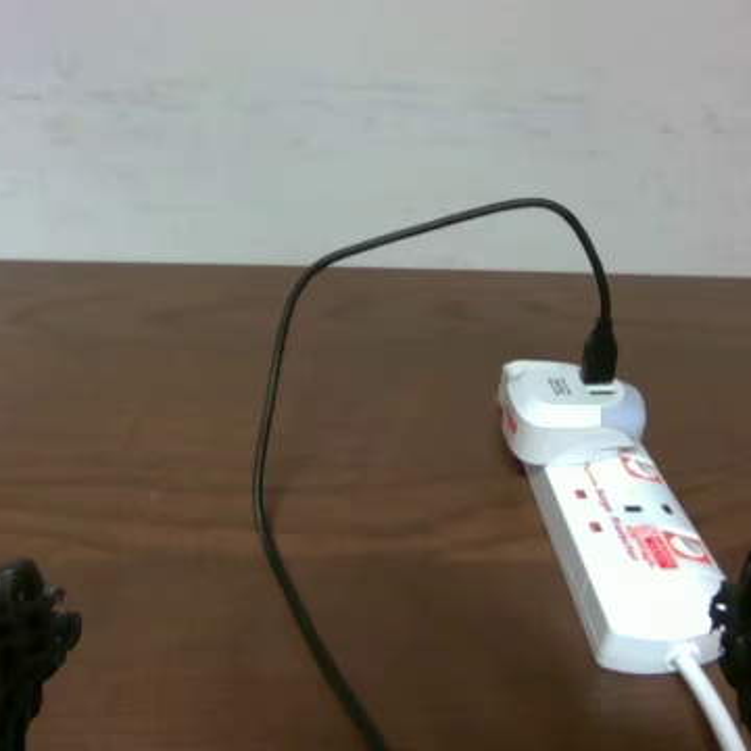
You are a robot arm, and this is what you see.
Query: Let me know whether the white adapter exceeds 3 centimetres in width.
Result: yes
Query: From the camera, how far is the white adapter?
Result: In this image, the depth of the white adapter is roughly 28.4 centimetres.
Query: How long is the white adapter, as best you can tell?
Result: The maximum extent of the white adapter is roughly 15.0 centimetres.
